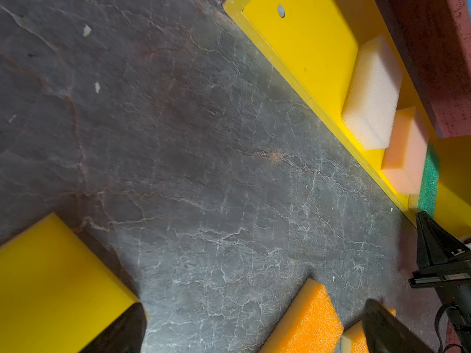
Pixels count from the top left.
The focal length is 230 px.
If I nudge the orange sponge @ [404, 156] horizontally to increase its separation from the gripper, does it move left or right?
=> right
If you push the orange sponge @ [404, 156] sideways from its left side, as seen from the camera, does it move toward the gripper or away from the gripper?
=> away from the gripper
